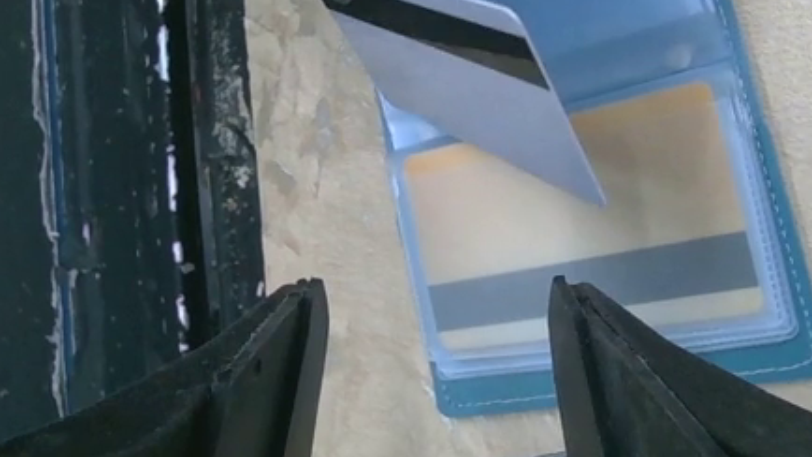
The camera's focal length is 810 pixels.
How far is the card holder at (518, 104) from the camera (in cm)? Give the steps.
Actual size ≈ 9.9 cm
Endpoints: (386, 139), (741, 47)
Size in pixels = √((741 − 386)² + (139 − 47)²) = 367 px
Depth = focal length × actual size ÷ size in pixels = 810 × 9.9 ÷ 367 = 21.9 cm
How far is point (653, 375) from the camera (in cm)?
9.2
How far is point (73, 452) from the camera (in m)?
0.067
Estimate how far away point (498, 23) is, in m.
0.152
